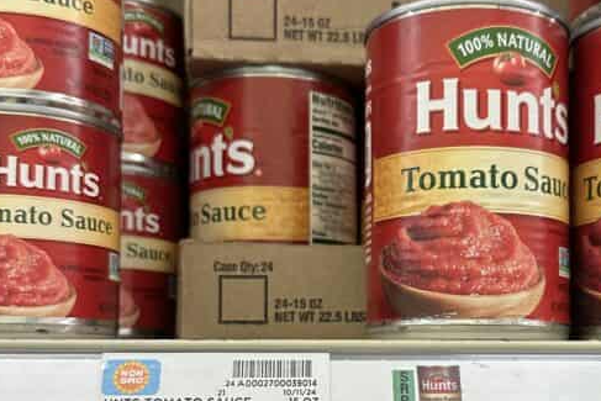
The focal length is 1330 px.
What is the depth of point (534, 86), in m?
0.487
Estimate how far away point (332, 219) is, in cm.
60.7
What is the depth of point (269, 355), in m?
0.437
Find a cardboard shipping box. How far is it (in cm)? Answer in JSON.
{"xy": [270, 291], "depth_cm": 58.7}
